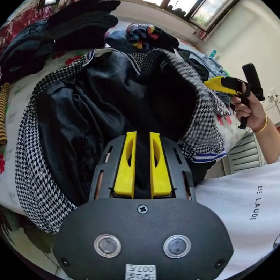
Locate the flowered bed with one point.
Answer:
(15,92)

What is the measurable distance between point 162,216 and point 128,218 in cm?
1.9

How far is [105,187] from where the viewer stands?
0.214 ft

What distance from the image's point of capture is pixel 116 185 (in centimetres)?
6.8

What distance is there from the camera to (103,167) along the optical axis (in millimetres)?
78

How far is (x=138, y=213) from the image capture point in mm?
47

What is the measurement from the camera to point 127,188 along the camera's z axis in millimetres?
66

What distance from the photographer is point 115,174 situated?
7.4 cm

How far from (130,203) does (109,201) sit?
0.040 feet

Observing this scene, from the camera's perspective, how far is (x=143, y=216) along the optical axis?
0.147ft

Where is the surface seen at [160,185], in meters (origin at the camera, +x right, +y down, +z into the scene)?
(0.014, 0.034, 0.067)

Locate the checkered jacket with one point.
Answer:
[39, 172]

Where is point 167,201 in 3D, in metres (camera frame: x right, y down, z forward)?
(0.016, 0.037, 0.051)

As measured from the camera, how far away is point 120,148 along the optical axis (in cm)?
9.6
